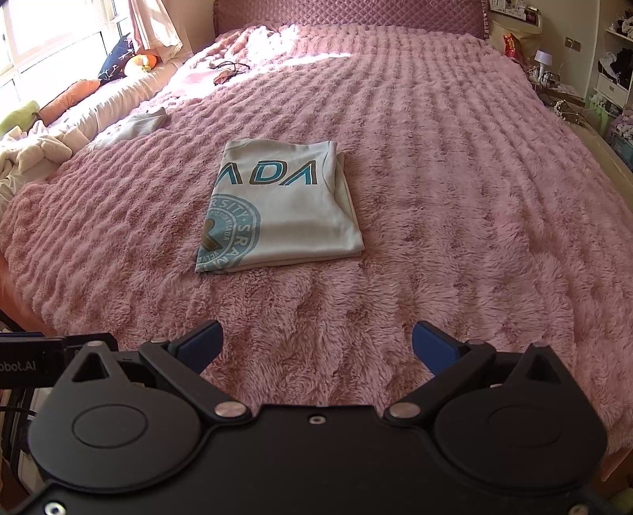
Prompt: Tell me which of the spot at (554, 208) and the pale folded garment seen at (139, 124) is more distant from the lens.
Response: The pale folded garment seen at (139, 124).

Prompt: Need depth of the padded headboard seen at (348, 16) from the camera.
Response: ~149.5 centimeters.

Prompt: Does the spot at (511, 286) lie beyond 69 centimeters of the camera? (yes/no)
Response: No.

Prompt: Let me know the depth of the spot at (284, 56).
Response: ~136.0 centimeters.

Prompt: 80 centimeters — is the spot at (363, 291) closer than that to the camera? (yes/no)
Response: Yes.

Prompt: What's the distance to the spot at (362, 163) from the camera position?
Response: ~56.0 centimeters.

